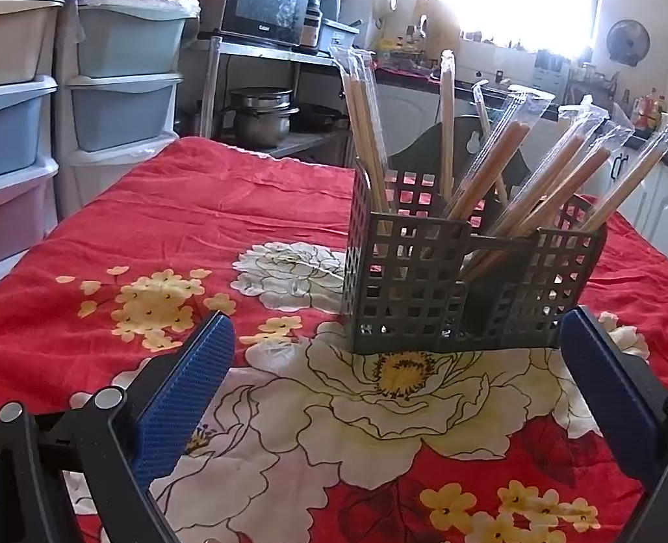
Checking: how far is the floral tablecloth seen at (276, 431) from my camera right now in m? Digits only.
Answer: 0.20
Let me know the depth of pixel (533, 383). Answer in m. Digits only.
Answer: 0.24
how far away is pixel (265, 124) from the camera in this shot
Answer in m. Digits only.
Answer: 1.31
How much more distant from the viewpoint is pixel (374, 22) than pixel (77, 367) in m? Digits only.
Answer: 1.86
